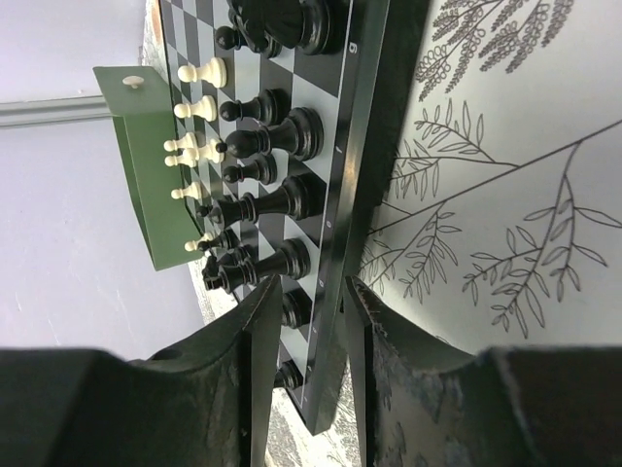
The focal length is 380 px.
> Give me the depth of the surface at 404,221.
13.7cm
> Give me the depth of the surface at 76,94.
60.0cm
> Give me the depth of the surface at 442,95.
10.9cm
